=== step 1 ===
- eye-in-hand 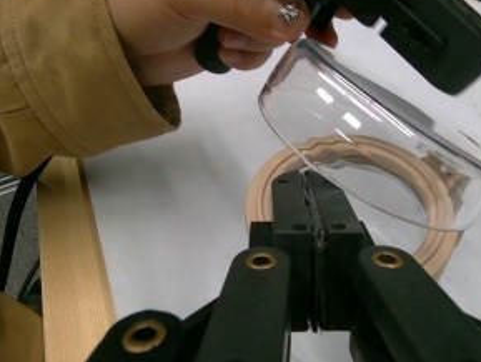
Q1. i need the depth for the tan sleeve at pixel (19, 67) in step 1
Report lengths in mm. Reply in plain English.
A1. About 206 mm from the camera.

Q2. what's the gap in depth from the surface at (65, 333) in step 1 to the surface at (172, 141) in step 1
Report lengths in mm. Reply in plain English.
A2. Roughly 93 mm.

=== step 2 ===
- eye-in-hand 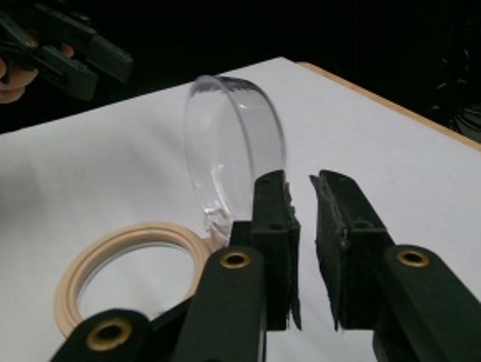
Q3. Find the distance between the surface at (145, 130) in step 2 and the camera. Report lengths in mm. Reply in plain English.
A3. I'd estimate 483 mm.

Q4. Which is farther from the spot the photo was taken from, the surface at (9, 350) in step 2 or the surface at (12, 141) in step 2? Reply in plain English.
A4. That would be the surface at (12, 141) in step 2.

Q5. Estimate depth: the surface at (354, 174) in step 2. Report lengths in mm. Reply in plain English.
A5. About 384 mm.

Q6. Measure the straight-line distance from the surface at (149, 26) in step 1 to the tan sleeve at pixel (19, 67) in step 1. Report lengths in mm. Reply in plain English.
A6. I'd say 81 mm.

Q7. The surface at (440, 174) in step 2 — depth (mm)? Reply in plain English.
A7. It's about 373 mm away.

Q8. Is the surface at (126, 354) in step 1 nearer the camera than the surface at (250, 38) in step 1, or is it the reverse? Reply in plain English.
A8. I'd say the surface at (126, 354) in step 1.

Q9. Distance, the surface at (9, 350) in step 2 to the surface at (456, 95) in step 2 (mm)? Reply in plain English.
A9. About 1927 mm apart.

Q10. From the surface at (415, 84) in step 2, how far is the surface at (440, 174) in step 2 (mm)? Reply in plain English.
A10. approx 1469 mm

